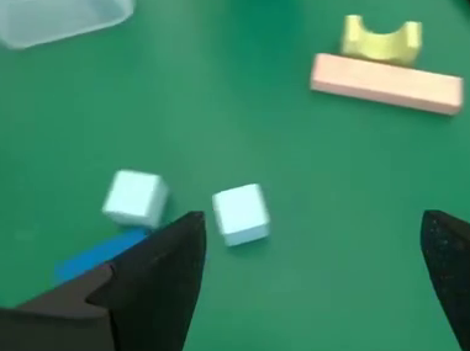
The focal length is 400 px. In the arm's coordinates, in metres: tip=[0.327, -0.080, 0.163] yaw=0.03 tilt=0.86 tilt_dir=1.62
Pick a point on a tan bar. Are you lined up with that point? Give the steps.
Tan bar: at (387, 81)
Spot straight below the gripper: (294, 312)
Error right in the image ~ 0.079 m
Error up in the image ~ 0.177 m
Image right, in the arm's axes = (cos(yaw), sin(yaw)) = (cos(0.03), sin(0.03)) = (1.000, 0.030)
Image up, in the arm's axes = (-sin(yaw), cos(yaw)) = (-0.030, 1.000)
Move = error right * image right + error up * image up = 0.079 * (1.000, 0.030) + 0.177 * (-0.030, 1.000) = (0.074, 0.179) m
Target = tip + move = (0.327, -0.080) + (0.074, 0.179) = (0.401, 0.099) m
Distance to move = sqrt(0.074**2 + 0.179**2) = 0.194 m
Lined up (within 0.02 m)? 0.194 >= 0.02, so no
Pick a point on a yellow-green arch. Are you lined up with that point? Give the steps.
Yellow-green arch: at (381, 40)
Spot straight below the gripper: (294, 312)
Error right in the image ~ 0.080 m
Error up in the image ~ 0.222 m
Image right, in the arm's axes = (cos(yaw), sin(yaw)) = (cos(0.03), sin(0.03)) = (1.000, 0.030)
Image up, in the arm's axes = (-sin(yaw), cos(yaw)) = (-0.030, 1.000)
Move = error right * image right + error up * image up = 0.080 * (1.000, 0.030) + 0.222 * (-0.030, 1.000) = (0.073, 0.224) m
Target = tip + move = (0.327, -0.080) + (0.073, 0.224) = (0.400, 0.144) m
Distance to move = sqrt(0.073**2 + 0.224**2) = 0.236 m
Lined up (within 0.02 m)? 0.236 >= 0.02, so no
